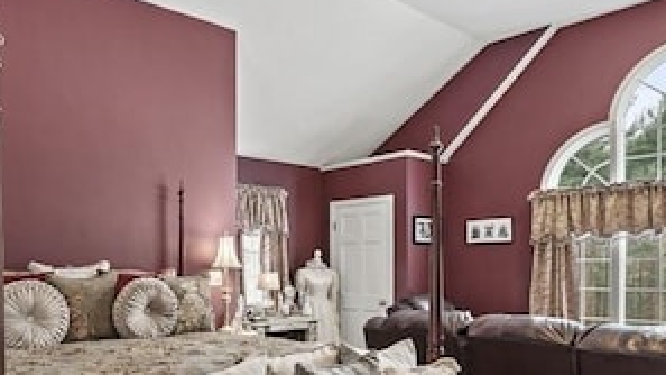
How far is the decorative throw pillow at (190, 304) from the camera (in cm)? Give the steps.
Endpoints: (186, 276), (197, 332)
Physical size ~ 34.2 cm
Apparent size = sqrt((197 - 186)**2 + (332 - 276)**2) = 57 px
Focal length ~ 620 px
Depth = focal length * physical size / apparent size = 620 * 34.2 / 57 = 372.0 cm
